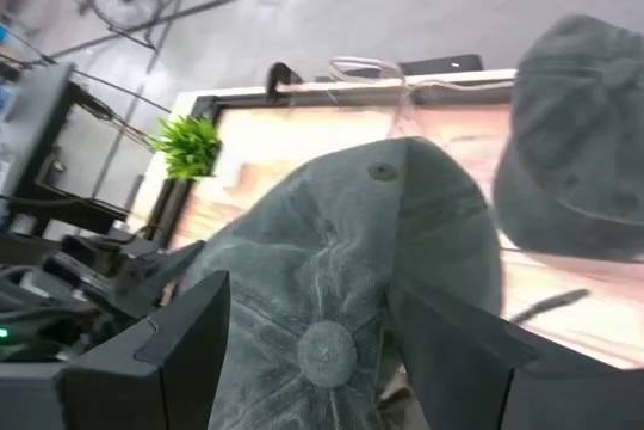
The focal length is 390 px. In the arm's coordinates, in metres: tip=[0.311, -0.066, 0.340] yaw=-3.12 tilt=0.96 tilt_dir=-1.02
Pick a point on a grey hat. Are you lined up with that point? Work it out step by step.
Grey hat: pixel (574, 177)
Where the gripper would land if lowered vertically: (499, 362)
Offset right in the picture ≈ 0.088 m
Offset up in the picture ≈ 0.104 m
Picture right, in the arm's axes = (cos(yaw), sin(yaw)) = (cos(-3.12), sin(-3.12)) = (-1.000, -0.022)
Picture up, in the arm's axes = (-sin(yaw), cos(yaw)) = (0.022, -1.000)
Move = offset right * picture right + offset up * picture up = 0.088 * (-1.000, -0.022) + 0.104 * (0.022, -1.000) = (-0.086, -0.106) m
Goal = tip + move = (0.311, -0.066) + (-0.086, -0.106) = (0.225, -0.172) m
Distance to move = sqrt((-0.086)^2 + (-0.106)^2) = 0.136 m
Lined up (within 0.02 m)? 0.136 >= 0.02, so no
